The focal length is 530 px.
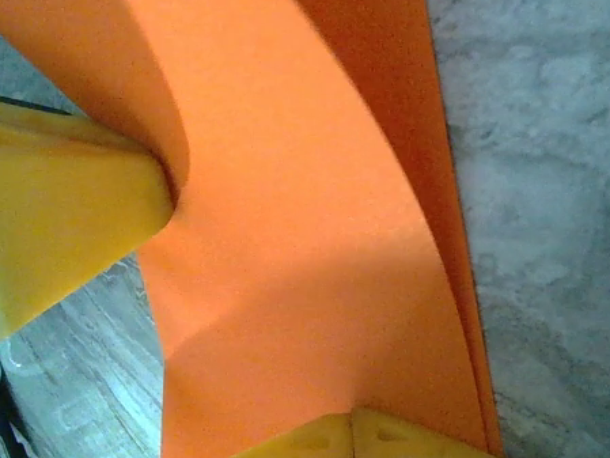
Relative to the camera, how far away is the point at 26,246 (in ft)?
0.312

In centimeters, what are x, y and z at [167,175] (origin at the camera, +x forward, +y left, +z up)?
(11.3, 2.8, 1.1)

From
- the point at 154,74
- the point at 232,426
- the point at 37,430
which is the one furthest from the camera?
the point at 37,430

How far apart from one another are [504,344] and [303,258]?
0.116 ft

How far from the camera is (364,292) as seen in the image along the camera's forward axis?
0.259 ft

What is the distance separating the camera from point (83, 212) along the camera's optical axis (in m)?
0.101

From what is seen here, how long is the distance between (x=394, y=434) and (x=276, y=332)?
0.102 ft

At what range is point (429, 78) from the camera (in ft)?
0.195

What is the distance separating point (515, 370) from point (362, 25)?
0.047 meters

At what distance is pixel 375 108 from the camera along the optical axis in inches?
2.60

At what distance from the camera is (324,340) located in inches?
3.56

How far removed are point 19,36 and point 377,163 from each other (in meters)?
0.126

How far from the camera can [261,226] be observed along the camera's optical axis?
0.093m

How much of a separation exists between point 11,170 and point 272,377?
0.060m

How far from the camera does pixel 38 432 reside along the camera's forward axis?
370 mm

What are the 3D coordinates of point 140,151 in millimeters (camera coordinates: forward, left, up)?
(111, 33, 16)

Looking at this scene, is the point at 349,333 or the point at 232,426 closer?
the point at 349,333

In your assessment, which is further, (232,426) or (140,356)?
(140,356)

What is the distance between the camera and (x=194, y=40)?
8.9 centimetres

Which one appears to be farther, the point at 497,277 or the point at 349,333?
the point at 349,333

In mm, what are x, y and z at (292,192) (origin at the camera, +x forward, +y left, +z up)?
(84, 2, 6)

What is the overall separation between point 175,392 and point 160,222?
57 mm

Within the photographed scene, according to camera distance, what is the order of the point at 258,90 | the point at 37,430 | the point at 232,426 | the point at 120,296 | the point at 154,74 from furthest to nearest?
the point at 37,430 > the point at 120,296 > the point at 232,426 > the point at 154,74 > the point at 258,90
